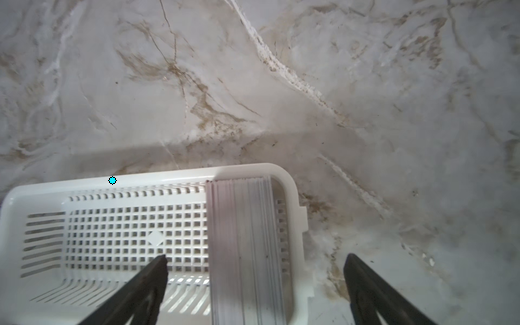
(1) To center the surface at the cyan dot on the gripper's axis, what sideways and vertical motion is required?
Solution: Left 11.8 centimeters, up 0.9 centimeters
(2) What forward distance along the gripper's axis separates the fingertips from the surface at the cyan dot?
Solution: Approx. 6.3 centimeters
